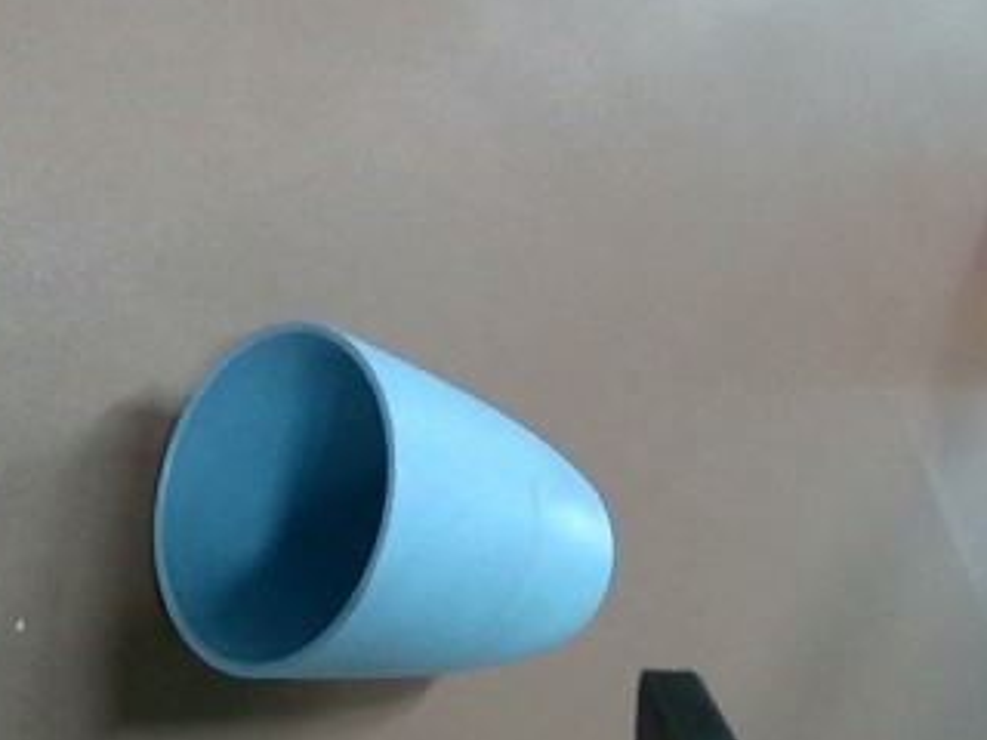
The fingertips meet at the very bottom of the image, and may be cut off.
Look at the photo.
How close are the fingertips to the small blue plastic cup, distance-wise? 14.0 centimeters
